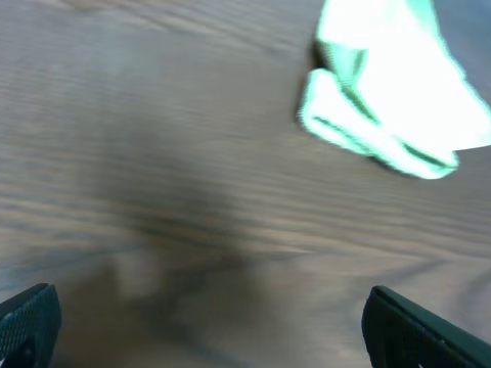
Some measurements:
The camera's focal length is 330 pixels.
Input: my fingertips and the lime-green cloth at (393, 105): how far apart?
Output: Approx. 11.4 inches.
